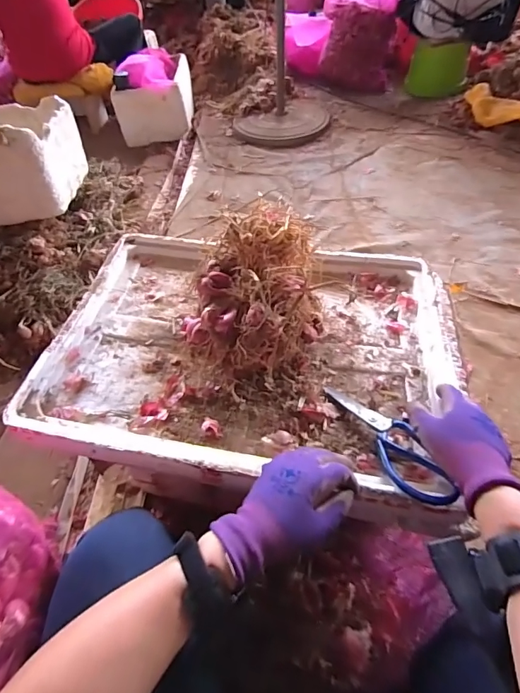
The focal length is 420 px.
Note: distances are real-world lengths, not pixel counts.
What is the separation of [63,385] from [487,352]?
939mm

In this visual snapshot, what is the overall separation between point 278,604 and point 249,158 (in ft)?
4.986

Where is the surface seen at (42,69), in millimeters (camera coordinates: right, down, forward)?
(-1008, -1283, 1729)

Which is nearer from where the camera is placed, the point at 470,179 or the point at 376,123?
the point at 470,179

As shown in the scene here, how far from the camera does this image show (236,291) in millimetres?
582

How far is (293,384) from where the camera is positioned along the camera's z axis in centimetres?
60.0

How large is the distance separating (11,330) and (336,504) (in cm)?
99.9

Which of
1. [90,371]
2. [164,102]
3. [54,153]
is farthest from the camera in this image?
[164,102]

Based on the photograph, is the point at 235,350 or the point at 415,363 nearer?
the point at 235,350

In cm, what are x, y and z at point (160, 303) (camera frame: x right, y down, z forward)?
(-17.0, -7.5, 70.4)

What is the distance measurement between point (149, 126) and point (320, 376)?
5.417ft

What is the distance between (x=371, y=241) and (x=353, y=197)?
0.263 m

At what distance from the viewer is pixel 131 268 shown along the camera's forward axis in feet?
2.444

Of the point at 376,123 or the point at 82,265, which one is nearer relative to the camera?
the point at 82,265

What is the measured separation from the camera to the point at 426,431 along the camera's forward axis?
0.473 meters

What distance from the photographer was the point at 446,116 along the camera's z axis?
1.749 metres

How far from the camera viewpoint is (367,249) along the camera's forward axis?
1.263 metres

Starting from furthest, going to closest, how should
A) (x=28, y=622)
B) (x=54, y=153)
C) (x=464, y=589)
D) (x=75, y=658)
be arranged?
(x=54, y=153) → (x=28, y=622) → (x=464, y=589) → (x=75, y=658)

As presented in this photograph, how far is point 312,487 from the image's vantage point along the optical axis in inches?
17.08

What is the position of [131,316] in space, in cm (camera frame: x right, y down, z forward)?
(-21.3, -5.1, 67.8)

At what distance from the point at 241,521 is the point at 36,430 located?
0.278 meters

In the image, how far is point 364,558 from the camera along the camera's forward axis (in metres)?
0.638

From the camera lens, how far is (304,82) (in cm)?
207.3
